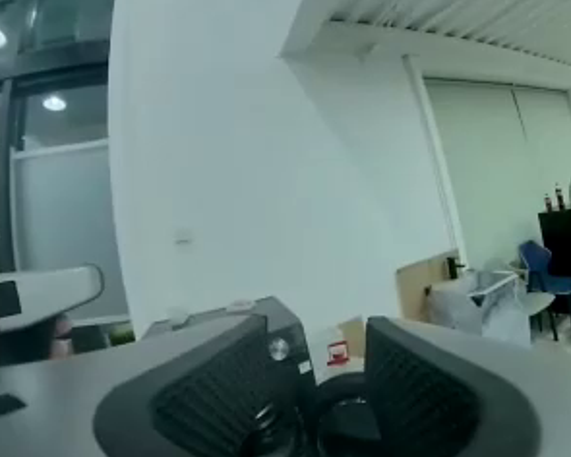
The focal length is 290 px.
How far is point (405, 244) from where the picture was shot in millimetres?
1893

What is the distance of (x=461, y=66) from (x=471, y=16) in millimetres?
504

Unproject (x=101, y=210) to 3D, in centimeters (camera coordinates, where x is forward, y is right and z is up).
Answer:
(172.1, -116.0, 8.3)

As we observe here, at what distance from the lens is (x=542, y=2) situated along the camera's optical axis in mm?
1369

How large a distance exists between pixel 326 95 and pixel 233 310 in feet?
4.650

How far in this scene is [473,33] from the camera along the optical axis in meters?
1.914

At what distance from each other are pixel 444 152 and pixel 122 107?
2.383 meters

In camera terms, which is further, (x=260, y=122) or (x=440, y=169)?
(x=440, y=169)

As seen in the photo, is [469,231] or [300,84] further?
[469,231]

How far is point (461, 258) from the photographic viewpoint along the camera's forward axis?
1.953 metres

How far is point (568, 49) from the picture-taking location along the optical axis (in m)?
2.122

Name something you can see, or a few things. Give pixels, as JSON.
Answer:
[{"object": "machine", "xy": [268, 384]}]

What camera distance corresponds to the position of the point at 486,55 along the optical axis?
214.5 cm

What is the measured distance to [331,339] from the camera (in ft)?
5.026

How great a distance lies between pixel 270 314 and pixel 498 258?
7.590 ft

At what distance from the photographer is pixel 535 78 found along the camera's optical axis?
2.442m

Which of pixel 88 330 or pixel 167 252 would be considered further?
pixel 88 330

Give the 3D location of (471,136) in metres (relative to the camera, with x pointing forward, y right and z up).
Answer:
(2.279, 1.721, 0.809)
